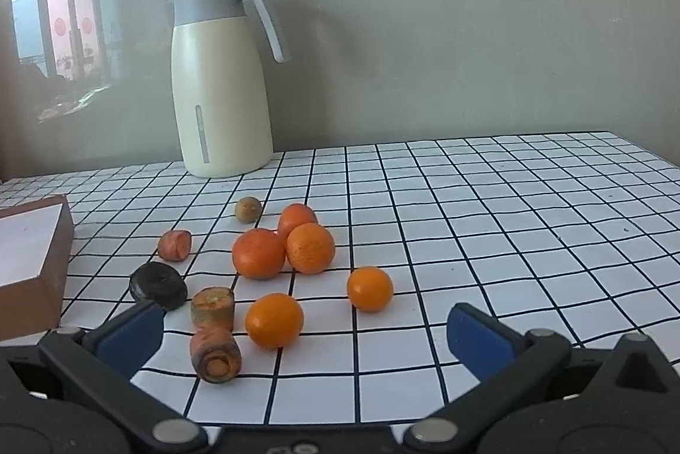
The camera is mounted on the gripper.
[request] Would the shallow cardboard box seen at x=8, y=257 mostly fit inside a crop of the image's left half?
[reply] yes
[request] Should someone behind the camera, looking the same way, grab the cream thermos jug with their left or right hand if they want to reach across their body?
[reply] right
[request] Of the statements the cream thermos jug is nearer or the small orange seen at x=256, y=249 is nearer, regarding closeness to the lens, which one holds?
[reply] the small orange is nearer
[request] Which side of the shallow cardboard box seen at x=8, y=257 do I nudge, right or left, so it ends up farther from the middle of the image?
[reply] right
